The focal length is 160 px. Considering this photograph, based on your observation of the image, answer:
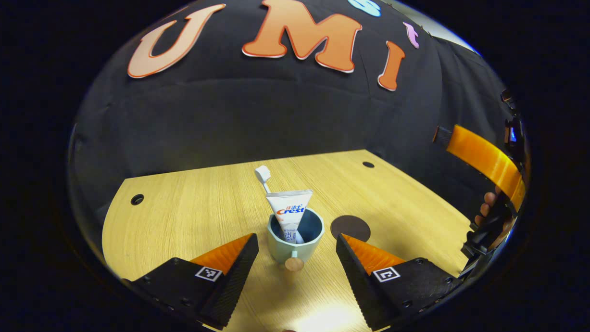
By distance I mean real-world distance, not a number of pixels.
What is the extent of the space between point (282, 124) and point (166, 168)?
18.36 inches

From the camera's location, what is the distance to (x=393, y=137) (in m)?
0.741

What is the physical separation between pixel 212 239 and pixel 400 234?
1.509 feet

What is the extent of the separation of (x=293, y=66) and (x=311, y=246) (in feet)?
1.614

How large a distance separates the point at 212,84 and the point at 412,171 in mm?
1200

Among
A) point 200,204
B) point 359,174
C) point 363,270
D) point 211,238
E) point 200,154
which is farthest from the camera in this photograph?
point 359,174

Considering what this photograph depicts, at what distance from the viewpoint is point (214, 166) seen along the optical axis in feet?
1.653

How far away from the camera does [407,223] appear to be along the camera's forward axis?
0.330 m

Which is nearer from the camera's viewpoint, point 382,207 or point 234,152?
point 382,207

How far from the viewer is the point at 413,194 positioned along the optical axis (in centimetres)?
45.8

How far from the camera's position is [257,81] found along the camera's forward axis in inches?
14.28

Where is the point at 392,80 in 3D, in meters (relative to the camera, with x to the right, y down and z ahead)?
(0.425, -0.425, 0.471)

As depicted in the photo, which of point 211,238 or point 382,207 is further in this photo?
point 382,207

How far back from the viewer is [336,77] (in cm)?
41.5

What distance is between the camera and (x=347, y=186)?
0.482 meters

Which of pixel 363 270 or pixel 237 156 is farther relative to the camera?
pixel 237 156

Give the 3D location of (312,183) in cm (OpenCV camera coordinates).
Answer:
(5.7, 6.2, 48.3)

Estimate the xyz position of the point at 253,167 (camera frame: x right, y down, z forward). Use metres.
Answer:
(-0.149, 0.005, 0.535)

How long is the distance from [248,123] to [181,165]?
0.299 metres

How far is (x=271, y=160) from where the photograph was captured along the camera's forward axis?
58.0 cm

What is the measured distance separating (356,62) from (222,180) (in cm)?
64.3

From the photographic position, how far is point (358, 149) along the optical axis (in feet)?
2.332

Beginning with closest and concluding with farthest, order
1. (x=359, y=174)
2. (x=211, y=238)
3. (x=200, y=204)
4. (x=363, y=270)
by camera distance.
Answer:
(x=363, y=270), (x=211, y=238), (x=200, y=204), (x=359, y=174)
